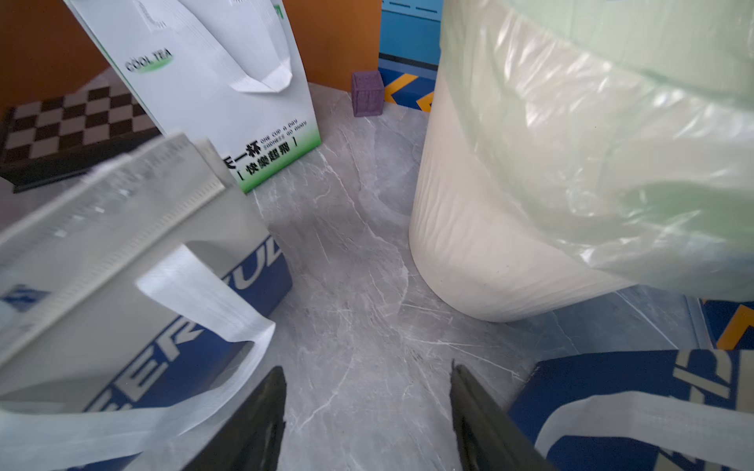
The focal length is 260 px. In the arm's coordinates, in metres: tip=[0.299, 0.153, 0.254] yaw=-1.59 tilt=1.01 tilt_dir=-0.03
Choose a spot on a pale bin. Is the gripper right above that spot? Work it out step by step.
Pale bin: at (470, 228)
Going straight down, the gripper lands at: (365, 396)
Error right in the picture: about 0.083 m
Error up in the picture: about 0.109 m
Picture right, in the arm's axes = (cos(yaw), sin(yaw)) = (cos(-1.59), sin(-1.59)) = (-0.019, -1.000)
Picture up, in the arm's axes = (-sin(yaw), cos(yaw)) = (1.000, -0.019)
Move = error right * picture right + error up * picture up = 0.083 * (-0.019, -1.000) + 0.109 * (1.000, -0.019) = (0.107, -0.085) m
Target = tip + move = (0.299, 0.153) + (0.107, -0.085) = (0.406, 0.068) m
Distance to move = sqrt(0.107^2 + (-0.085)^2) = 0.137 m
Lined up (within 0.02 m)? 0.137 >= 0.02, so no
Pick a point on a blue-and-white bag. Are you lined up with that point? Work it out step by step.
Blue-and-white bag: at (122, 265)
Going straight down, the gripper lands at: (365, 396)
Error right in the picture: about -0.110 m
Error up in the picture: about 0.041 m
Picture right, in the arm's axes = (cos(yaw), sin(yaw)) = (cos(-1.59), sin(-1.59)) = (-0.019, -1.000)
Picture up, in the arm's axes = (-sin(yaw), cos(yaw)) = (1.000, -0.019)
Move = error right * picture right + error up * picture up = -0.110 * (-0.019, -1.000) + 0.041 * (1.000, -0.019) = (0.043, 0.109) m
Target = tip + move = (0.299, 0.153) + (0.043, 0.109) = (0.342, 0.262) m
Distance to move = sqrt(0.043^2 + 0.109^2) = 0.117 m
Lined up (within 0.02 m)? 0.117 >= 0.02, so no
